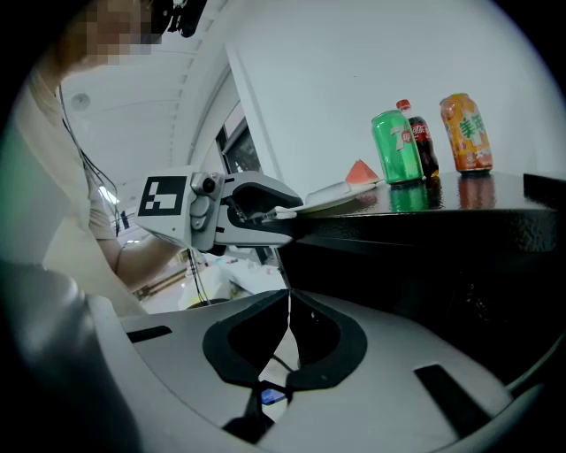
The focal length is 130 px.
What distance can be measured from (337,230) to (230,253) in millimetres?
2663

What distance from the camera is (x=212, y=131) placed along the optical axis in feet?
4.273

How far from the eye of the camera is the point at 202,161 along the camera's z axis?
1.767 meters

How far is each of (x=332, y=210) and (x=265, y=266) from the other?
151.3 centimetres

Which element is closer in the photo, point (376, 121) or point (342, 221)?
point (342, 221)

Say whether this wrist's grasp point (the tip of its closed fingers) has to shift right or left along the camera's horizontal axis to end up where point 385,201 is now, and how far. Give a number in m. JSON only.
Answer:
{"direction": "right", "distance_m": 0.103}

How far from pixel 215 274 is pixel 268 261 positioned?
34.35 inches

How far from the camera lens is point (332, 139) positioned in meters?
0.363

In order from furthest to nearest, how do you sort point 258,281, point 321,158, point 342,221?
1. point 258,281
2. point 321,158
3. point 342,221

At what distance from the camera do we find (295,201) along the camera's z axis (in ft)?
0.570

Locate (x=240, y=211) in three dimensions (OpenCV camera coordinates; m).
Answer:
(-0.075, -0.021, 0.200)

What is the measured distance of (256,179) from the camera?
6.89 inches

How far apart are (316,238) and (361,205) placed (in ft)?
0.186

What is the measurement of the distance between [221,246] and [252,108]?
2.601 feet

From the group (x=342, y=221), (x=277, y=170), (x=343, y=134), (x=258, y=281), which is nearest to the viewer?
(x=342, y=221)

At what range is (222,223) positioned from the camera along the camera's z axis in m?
0.153

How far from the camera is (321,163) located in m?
0.434

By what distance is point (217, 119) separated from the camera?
3.806 feet

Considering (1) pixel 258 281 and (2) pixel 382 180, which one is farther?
(1) pixel 258 281

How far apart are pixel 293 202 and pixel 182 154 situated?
3110mm

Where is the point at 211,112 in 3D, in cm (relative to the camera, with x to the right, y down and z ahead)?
(-93.7, -135.9, 119.3)

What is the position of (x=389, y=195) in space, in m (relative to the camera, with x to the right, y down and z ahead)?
(0.112, -0.034, 0.129)

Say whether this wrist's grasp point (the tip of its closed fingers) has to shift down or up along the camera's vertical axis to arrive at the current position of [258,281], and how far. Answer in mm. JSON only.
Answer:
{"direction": "down", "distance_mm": 556}

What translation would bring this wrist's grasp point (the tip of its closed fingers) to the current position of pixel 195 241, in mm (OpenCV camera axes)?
(-106, -35, 34)

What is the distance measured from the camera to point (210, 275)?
1.748 metres

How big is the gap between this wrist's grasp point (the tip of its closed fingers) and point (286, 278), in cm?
16.6
